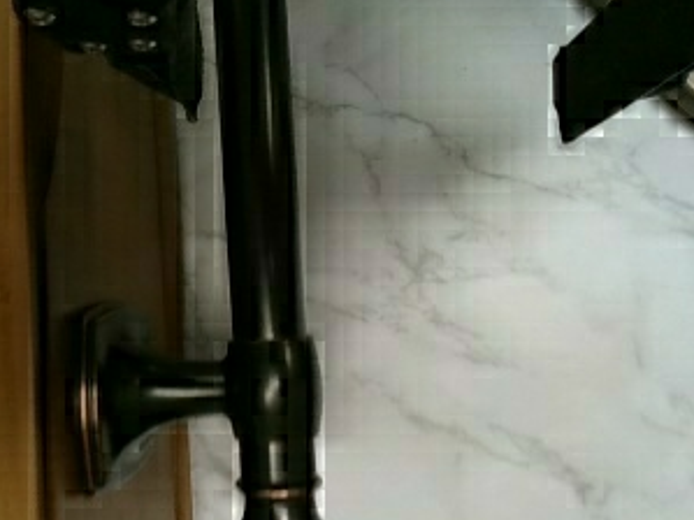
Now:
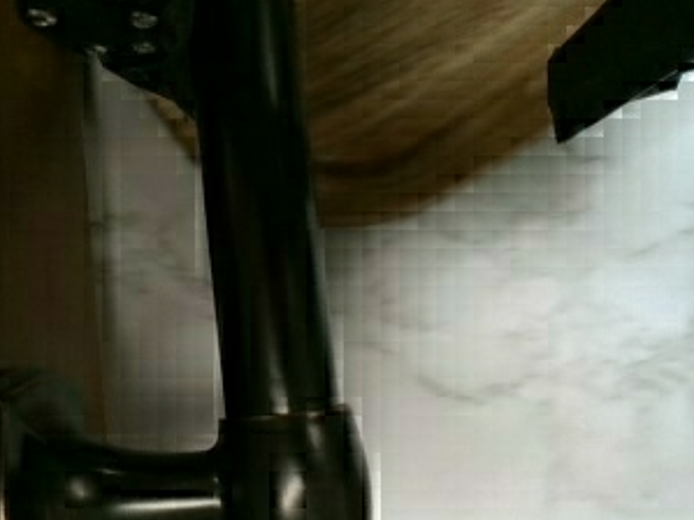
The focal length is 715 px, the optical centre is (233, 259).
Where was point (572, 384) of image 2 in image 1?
out of view
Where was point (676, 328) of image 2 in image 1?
out of view
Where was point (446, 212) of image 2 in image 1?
out of view
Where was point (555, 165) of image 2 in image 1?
out of view
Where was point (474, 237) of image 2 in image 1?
out of view
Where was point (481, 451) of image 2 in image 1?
out of view
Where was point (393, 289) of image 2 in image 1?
out of view
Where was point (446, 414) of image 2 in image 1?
out of view
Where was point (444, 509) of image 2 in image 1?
out of view
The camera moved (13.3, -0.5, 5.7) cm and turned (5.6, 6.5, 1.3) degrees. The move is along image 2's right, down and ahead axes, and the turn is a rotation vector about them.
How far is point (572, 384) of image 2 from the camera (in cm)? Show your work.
Match in image 1: out of view, so can't triangulate
Estimated depth ≈ 20.0 cm
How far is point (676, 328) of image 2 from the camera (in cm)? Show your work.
Match in image 1: out of view, so can't triangulate
Estimated depth ≈ 19.9 cm
